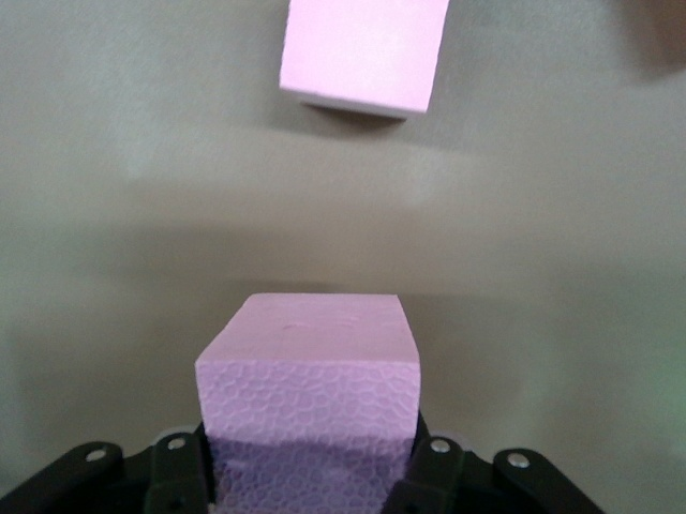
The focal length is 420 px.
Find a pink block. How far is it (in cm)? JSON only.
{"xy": [362, 56], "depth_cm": 15.9}
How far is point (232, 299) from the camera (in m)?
0.26
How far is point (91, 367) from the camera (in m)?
0.28
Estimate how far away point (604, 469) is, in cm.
29.6
